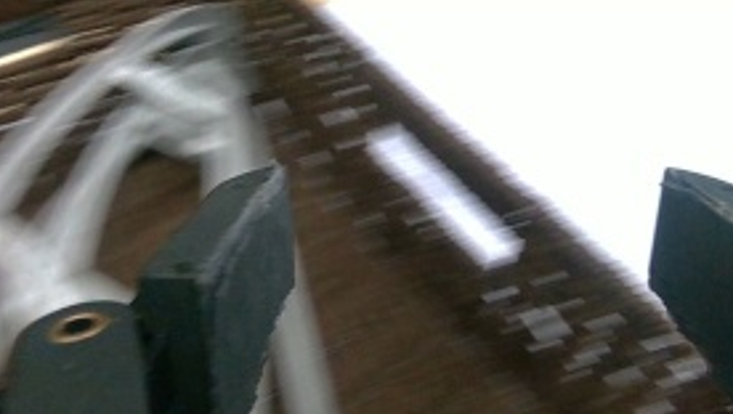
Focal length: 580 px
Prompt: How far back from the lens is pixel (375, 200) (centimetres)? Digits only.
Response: 28.4

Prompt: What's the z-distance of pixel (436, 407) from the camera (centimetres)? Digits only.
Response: 25.7

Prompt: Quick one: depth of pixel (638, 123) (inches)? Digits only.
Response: 14.9

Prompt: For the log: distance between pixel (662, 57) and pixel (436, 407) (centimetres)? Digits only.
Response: 33.2

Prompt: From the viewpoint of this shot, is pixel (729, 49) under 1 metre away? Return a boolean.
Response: true

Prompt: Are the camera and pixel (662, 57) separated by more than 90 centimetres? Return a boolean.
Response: false

